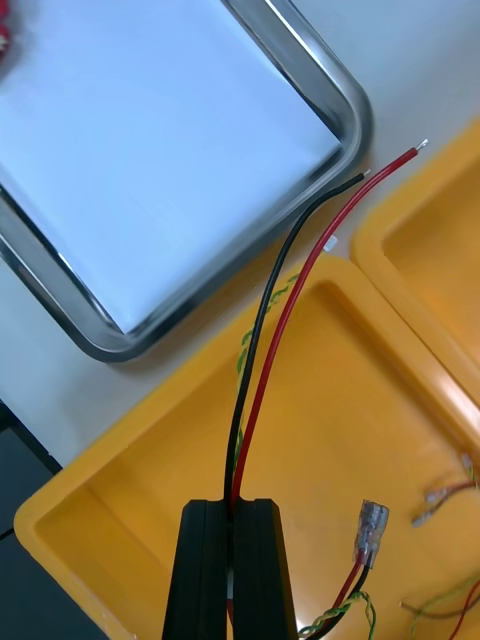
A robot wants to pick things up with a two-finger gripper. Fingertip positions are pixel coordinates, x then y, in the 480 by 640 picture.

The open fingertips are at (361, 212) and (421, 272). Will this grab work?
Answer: No

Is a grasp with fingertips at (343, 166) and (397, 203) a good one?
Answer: Yes

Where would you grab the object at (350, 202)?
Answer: [[332, 190], [363, 222]]

